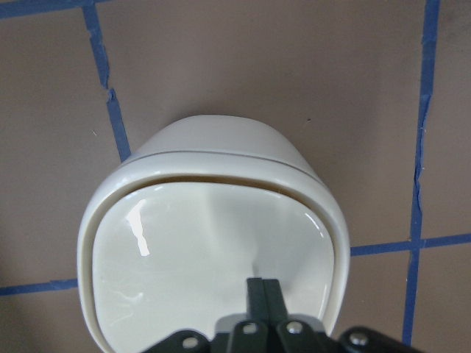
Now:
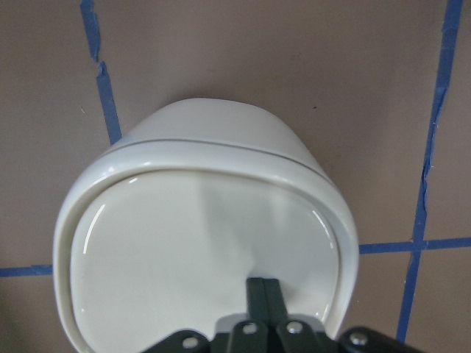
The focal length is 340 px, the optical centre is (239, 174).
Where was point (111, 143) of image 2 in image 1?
[122, 160]
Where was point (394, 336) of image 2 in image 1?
[398, 336]
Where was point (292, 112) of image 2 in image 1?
[288, 125]
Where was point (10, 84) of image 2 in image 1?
[28, 112]
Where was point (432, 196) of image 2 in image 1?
[425, 197]
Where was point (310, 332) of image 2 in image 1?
on the gripper
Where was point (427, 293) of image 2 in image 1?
[429, 291]
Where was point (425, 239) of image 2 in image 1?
[422, 237]
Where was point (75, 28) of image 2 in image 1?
[86, 59]
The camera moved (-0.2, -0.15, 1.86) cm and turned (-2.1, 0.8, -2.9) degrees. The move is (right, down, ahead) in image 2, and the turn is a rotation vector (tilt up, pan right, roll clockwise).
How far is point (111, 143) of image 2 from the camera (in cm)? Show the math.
Match in image 1: (122, 160)
Lens distortion: small
Without the rotation = (122, 160) rotated by (2.1, -0.8, 2.9) degrees = (118, 141)
Disparity in x = 118 − 111 = 7 px, too small to triangulate
Estimated depth ≈ 26.1 cm
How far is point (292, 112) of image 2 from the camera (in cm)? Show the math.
Match in image 1: (288, 125)
Lens distortion: small
Without the rotation = (288, 125) rotated by (2.1, -0.8, 2.9) degrees = (286, 115)
Disparity in x = 286 − 292 = -6 px, too small to triangulate
Estimated depth ≈ 25.2 cm
